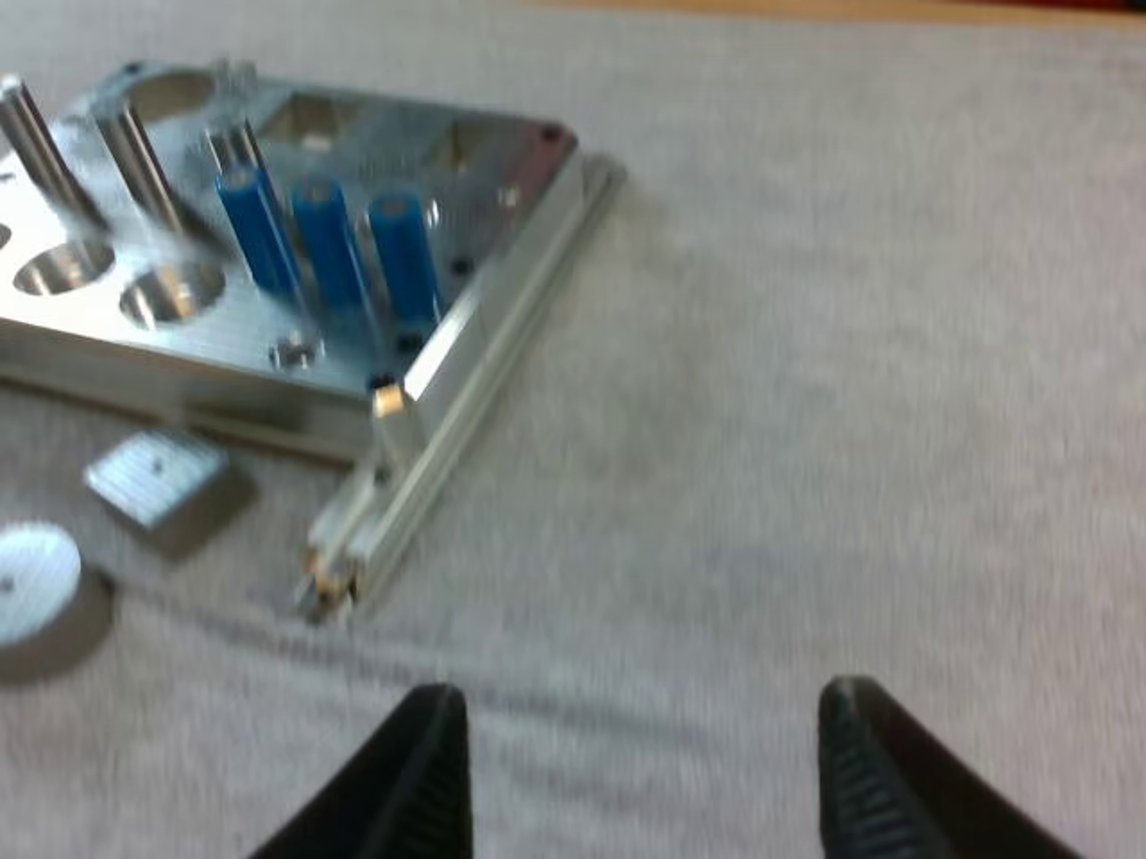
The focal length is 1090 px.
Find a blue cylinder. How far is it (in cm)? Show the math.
Location: (396, 213)
Edge pixels: (391, 194), (419, 322)
Apparent size = sqrt((419 - 391)**2 + (322 - 194)**2) = 131 px
True size ~ 4.9 cm
Depth = focal length * true size / apparent size = 1090 * 4.9 / 131 = 40.8 cm
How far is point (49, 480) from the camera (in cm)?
43.9
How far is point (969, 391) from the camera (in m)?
0.44
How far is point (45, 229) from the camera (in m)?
0.46
